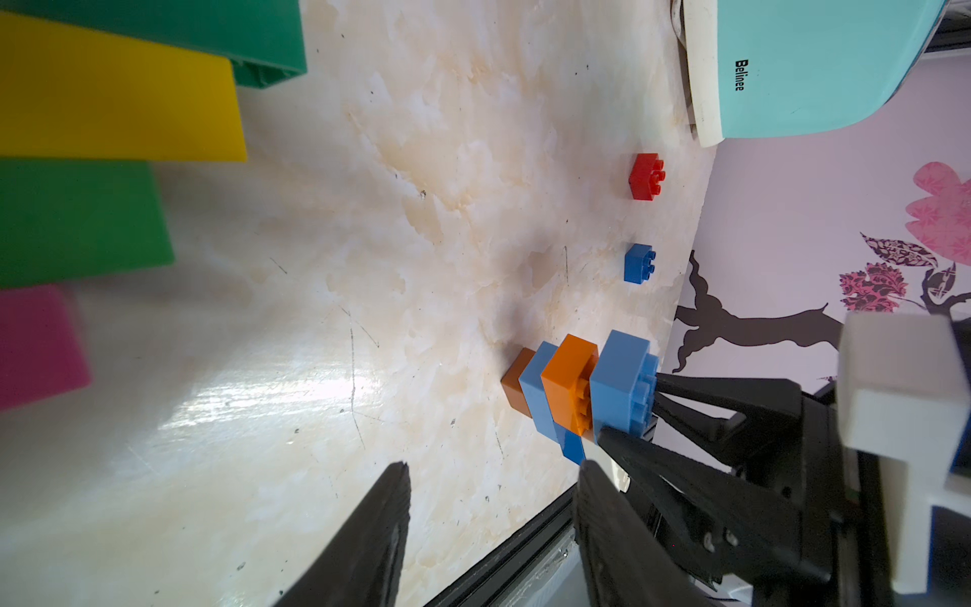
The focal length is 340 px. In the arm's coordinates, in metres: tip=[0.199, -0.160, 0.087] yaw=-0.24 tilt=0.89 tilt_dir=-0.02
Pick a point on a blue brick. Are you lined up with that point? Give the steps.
Blue brick: at (625, 374)
Where the gripper would land if it went straight down: (352, 388)
Offset right in the image ~ 0.089 m
Offset up in the image ~ -0.004 m
Image right, in the arm's axes = (cos(yaw), sin(yaw)) = (cos(-0.24), sin(-0.24)) = (0.971, -0.238)
Image up, in the arm's axes = (-sin(yaw), cos(yaw)) = (0.238, 0.971)
Move = offset right * image right + offset up * image up = 0.089 * (0.971, -0.238) + (-0.004) * (0.238, 0.971) = (0.085, -0.025) m
Goal = tip + move = (0.199, -0.160) + (0.085, -0.025) = (0.284, -0.185) m
Distance to move = sqrt(0.085**2 + (-0.025)**2) = 0.089 m
Lined up (within 0.02 m)? 0.089 >= 0.02, so no
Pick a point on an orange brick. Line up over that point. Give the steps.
Orange brick: at (564, 376)
Where the gripper would land if it went straight down: (352, 388)
Offset right in the image ~ 0.088 m
Offset up in the image ~ -0.015 m (measured in the arm's xy plane; from this camera angle, the point appears above the landing spot)
Image right, in the arm's axes = (cos(yaw), sin(yaw)) = (cos(-0.24), sin(-0.24)) = (0.971, -0.238)
Image up, in the arm's axes = (-sin(yaw), cos(yaw)) = (0.238, 0.971)
Move = offset right * image right + offset up * image up = 0.088 * (0.971, -0.238) + (-0.015) * (0.238, 0.971) = (0.082, -0.036) m
Goal = tip + move = (0.199, -0.160) + (0.082, -0.036) = (0.281, -0.196) m
Distance to move = sqrt(0.082**2 + (-0.036)**2) = 0.090 m
Lined up to begin with (within 0.02 m)? 0.090 >= 0.02, so no
